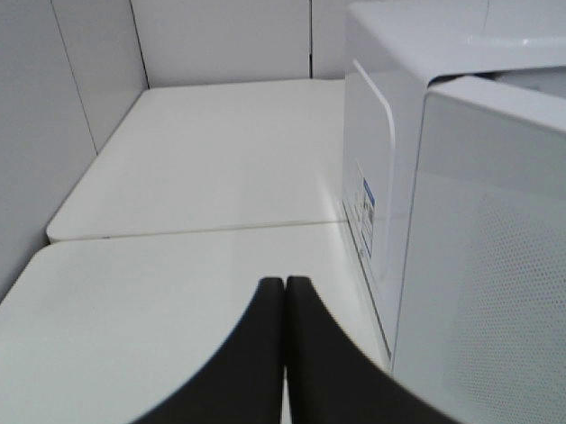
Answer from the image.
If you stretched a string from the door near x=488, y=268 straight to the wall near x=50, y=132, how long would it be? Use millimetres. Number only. 560
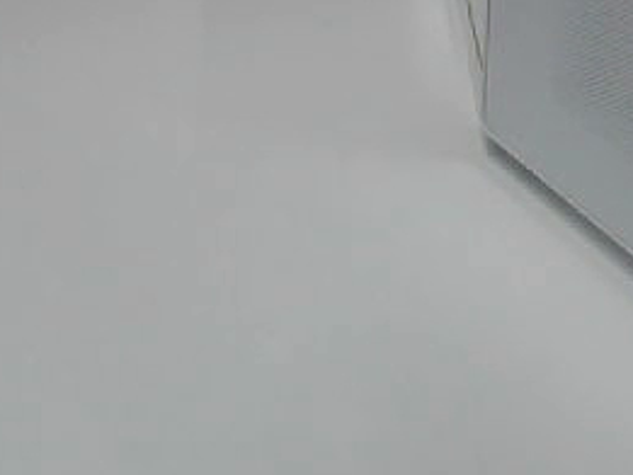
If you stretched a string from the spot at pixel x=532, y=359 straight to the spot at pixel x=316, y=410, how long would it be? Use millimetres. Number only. 82
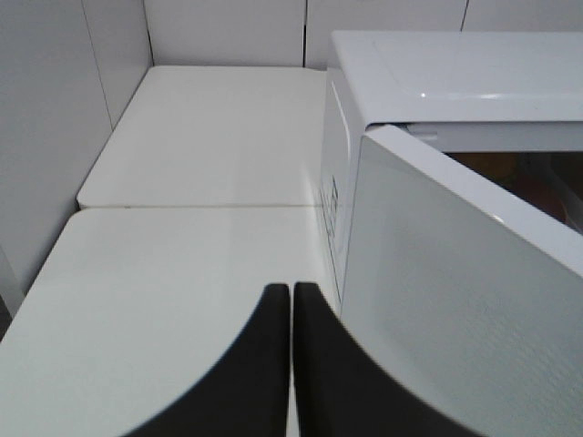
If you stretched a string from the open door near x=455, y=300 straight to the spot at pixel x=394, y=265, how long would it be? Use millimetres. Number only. 63
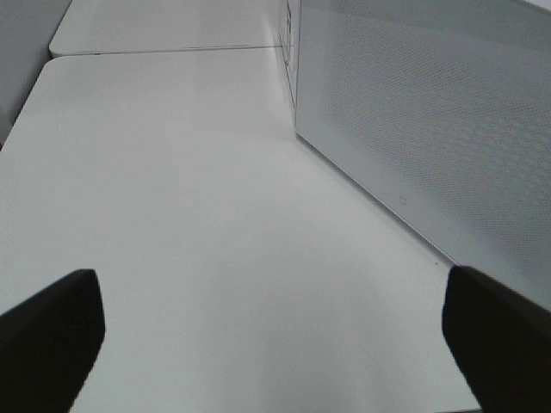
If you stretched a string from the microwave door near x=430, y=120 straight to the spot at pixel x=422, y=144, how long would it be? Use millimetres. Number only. 25
